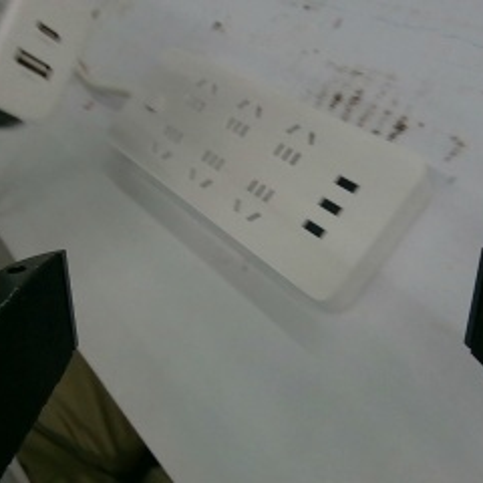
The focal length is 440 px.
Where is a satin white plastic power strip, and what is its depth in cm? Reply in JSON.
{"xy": [310, 188], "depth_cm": 23.2}
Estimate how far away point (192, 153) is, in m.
0.280
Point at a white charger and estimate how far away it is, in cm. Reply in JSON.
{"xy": [17, 59], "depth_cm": 14.8}
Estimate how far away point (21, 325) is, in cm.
7.7
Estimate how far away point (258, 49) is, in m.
0.319
